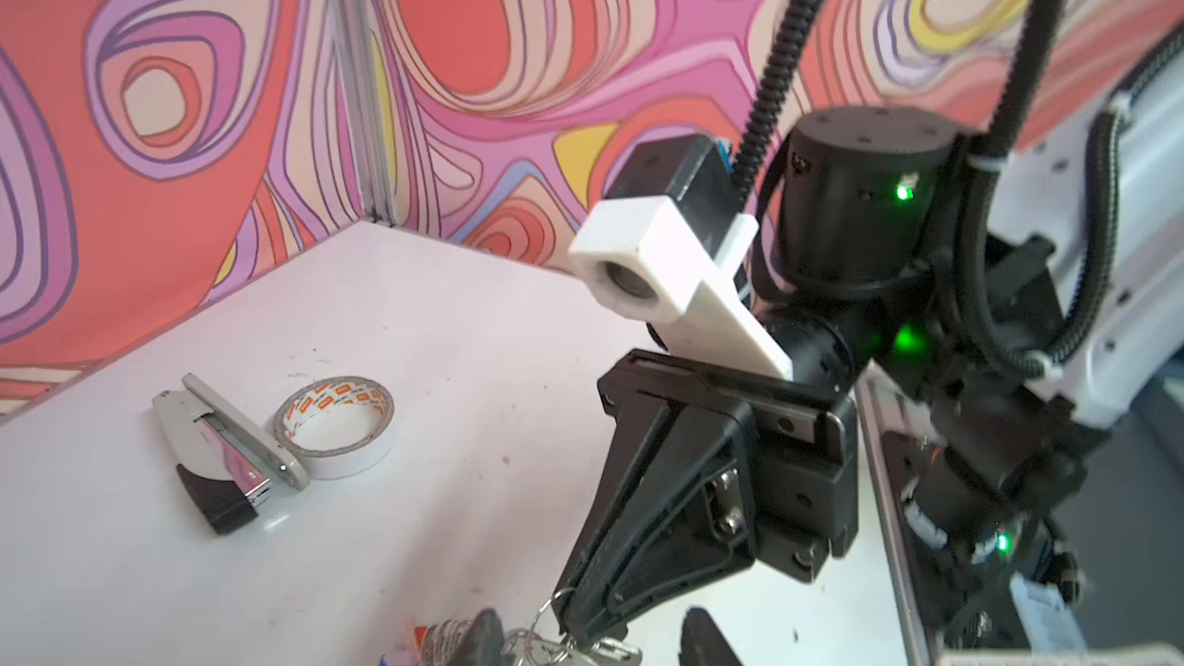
After a quarter turn to the right, which edge would the tape roll be closer to, the bottom or top?
Top

Measuring x from the photo's centre, increasing to the left, is the stapler's horizontal error positive or negative?
Positive

If the stapler must leave the photo by the nearest side, which way does it travel, right or left?
Left

